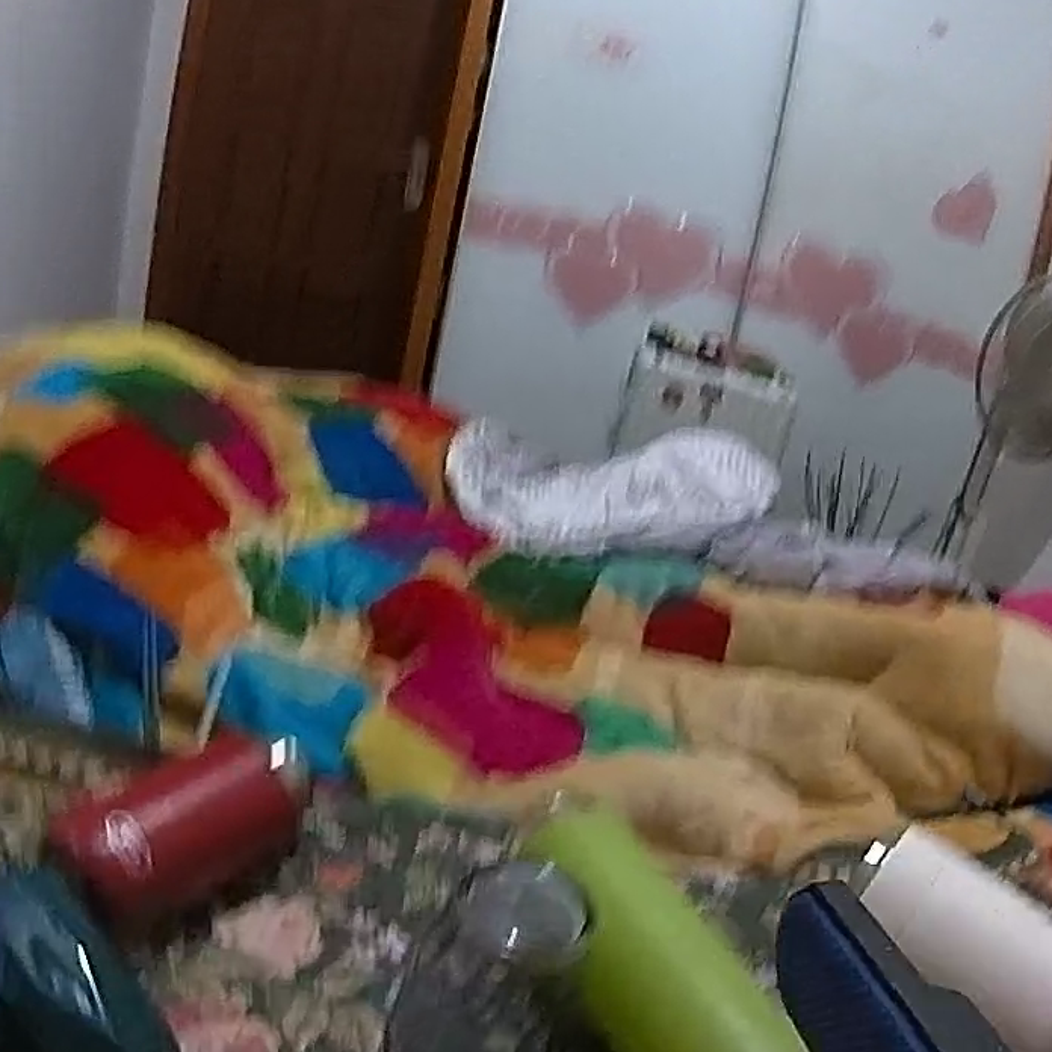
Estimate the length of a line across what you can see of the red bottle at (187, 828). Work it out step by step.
Physical span ≈ 6.1 cm
Opposite edges: (157, 765), (217, 892)
Span in the image = √((217 - 157)² + (892 - 765)²) = 140 px
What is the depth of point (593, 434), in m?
2.20
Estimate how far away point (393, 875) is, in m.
0.43
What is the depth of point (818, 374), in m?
2.05
